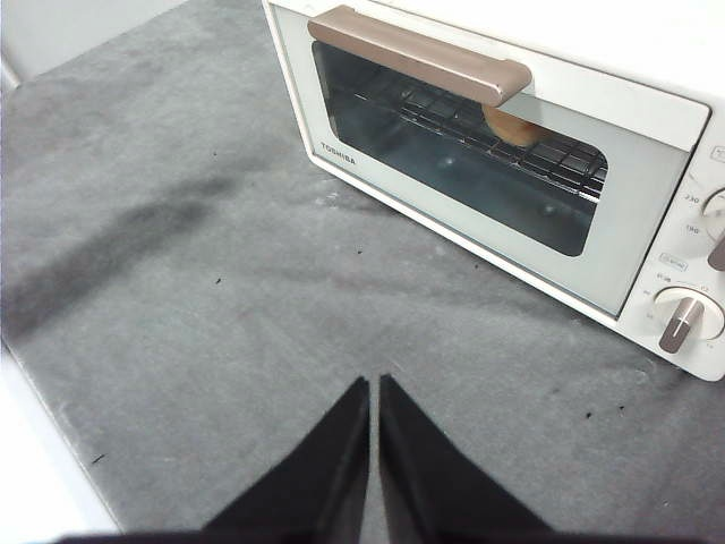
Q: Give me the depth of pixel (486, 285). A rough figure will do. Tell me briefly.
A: The camera sees pixel (486, 285) at a depth of 41cm.
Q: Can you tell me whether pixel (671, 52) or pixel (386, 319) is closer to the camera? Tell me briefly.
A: Comparing pixel (671, 52) with pixel (386, 319), the nearer to the camera is pixel (671, 52).
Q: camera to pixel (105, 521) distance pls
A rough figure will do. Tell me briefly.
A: In this image, the depth of pixel (105, 521) is roughly 33cm.
